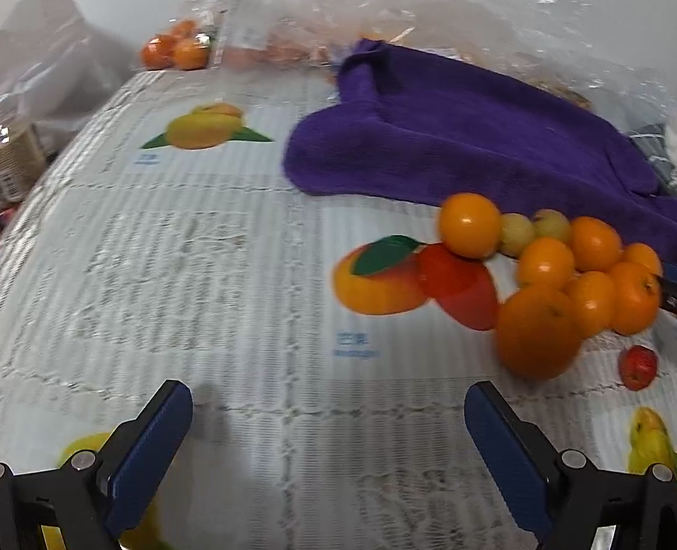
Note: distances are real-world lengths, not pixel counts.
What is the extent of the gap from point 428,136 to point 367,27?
0.231m

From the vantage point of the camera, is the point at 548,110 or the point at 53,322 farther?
the point at 548,110

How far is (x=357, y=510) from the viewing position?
3.84 inches

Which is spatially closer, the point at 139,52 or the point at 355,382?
the point at 355,382

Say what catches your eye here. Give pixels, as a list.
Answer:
- small red fruit (637, 368)

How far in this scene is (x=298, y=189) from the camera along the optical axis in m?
0.192

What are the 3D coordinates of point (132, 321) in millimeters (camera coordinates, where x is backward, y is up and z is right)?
(-128, -18, -84)

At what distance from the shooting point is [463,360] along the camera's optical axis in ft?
0.457

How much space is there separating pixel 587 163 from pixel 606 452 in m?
0.295

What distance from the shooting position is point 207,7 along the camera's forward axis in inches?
10.33

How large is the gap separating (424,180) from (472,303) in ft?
0.242

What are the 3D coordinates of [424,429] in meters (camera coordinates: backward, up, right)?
(-0.119, -0.056, 0.031)

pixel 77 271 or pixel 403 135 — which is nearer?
pixel 77 271

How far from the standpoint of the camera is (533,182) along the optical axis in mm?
184

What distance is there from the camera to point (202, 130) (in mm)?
220

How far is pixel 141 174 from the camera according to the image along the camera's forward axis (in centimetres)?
18.6

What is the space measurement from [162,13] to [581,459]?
577 mm

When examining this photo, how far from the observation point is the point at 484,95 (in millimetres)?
324
